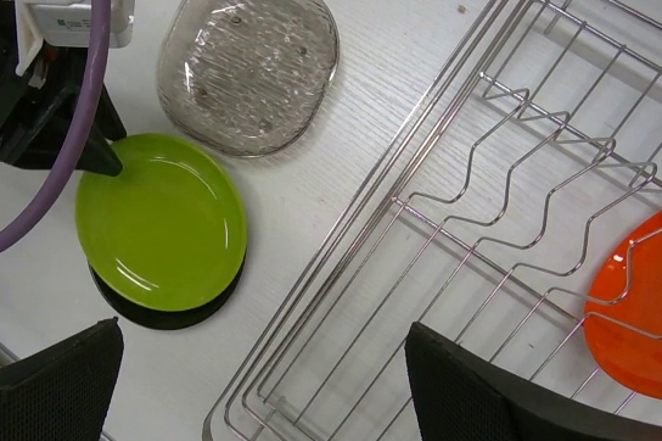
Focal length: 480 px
fingertips → the rack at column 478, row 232: 28.1 centimetres
TCP lateral offset to the black plate at column 145, row 317: left by 11.7 centimetres
the green plate at column 162, row 228 L-R distance from jaws: left by 10.2 centimetres
the orange plate at column 638, row 359 lateral offset from jaws: right by 26.0 centimetres
tool tip to the orange plate at column 638, row 359 along axis: 8.8 centimetres
